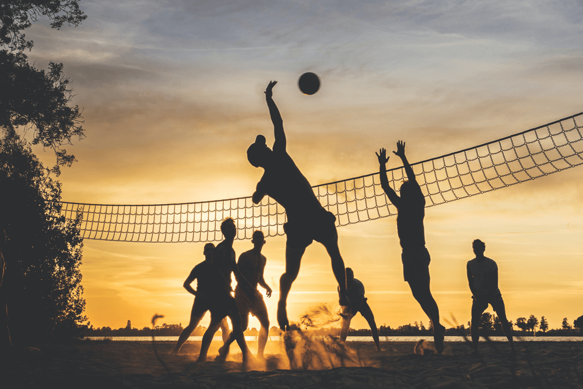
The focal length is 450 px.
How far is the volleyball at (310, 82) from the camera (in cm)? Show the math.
Edge pixels: (309, 72), (309, 95)
Real size ≈ 27.9 cm
Size in the image = 95 − 72 = 23 px
Distance = focal length × real size ÷ size in the image = 450 × 27.9 ÷ 23 = 545.9 cm
